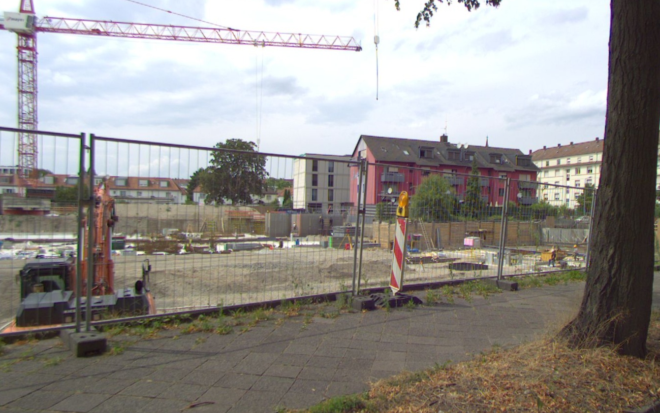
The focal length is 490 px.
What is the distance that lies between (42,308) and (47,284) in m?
2.41

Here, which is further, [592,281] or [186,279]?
[186,279]

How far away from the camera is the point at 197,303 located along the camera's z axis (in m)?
22.7

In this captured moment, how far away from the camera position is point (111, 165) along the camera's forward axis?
16.1 feet

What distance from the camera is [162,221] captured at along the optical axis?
265 ft

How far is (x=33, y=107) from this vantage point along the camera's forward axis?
78350 mm

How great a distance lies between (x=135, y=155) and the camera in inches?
200

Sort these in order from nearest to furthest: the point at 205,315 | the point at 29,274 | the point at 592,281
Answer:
the point at 592,281 < the point at 29,274 < the point at 205,315

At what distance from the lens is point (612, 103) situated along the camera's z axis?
465 centimetres

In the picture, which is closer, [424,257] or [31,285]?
[31,285]

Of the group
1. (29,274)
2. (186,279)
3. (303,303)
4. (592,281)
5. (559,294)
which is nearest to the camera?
(592,281)

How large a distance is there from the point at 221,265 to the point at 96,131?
2579 centimetres

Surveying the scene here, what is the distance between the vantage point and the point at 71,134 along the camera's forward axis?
478 centimetres

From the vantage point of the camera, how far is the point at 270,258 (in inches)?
1293

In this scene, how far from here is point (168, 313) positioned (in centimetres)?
2099

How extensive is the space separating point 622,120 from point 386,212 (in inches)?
2371

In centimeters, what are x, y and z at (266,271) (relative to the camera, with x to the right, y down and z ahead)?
(-383, 381, 3000)

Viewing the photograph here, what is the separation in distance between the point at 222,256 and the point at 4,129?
1193 inches

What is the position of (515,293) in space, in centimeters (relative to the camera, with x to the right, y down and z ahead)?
(315, 143, 803)

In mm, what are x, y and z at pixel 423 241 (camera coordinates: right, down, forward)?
(10955, 3900, 56416)

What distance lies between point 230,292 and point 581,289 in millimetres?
22852

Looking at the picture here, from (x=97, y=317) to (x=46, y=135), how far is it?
6920 millimetres

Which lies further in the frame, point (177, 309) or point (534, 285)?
point (177, 309)
